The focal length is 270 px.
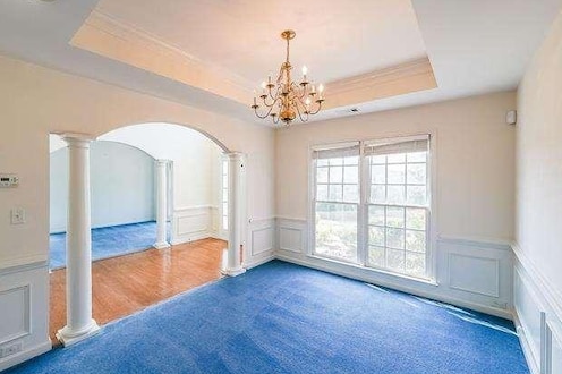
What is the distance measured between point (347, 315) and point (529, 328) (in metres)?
1.52

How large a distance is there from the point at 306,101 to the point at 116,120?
1.98 metres

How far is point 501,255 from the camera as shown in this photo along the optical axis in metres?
3.34

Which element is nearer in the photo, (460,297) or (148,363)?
(148,363)

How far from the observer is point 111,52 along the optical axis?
2.10m

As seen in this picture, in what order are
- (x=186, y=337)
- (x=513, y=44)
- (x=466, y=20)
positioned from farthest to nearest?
(x=186, y=337)
(x=513, y=44)
(x=466, y=20)

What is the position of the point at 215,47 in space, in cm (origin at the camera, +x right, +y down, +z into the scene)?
(-64, -134, 253)

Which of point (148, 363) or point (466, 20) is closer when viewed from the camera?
point (466, 20)

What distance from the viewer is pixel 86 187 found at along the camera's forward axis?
255 cm

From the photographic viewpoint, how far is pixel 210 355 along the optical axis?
7.77ft

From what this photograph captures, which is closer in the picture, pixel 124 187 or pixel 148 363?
pixel 148 363

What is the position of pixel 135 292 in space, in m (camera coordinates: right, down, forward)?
(-2.01, 1.45, 3.55)

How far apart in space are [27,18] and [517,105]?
14.4 ft

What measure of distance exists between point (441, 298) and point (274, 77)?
3440 millimetres

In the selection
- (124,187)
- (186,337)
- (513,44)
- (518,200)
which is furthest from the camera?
(124,187)

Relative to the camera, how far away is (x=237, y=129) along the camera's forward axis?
4.27 m

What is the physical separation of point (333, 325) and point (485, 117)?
2.91 m

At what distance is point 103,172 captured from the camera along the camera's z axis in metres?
8.40

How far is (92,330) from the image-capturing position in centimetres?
254

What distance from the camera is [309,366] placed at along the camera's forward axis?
2.32 meters

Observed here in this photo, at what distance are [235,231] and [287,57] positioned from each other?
2.74 metres

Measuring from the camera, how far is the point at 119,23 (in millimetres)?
2039

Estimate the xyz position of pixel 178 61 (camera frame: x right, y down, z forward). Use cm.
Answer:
(-105, -126, 263)
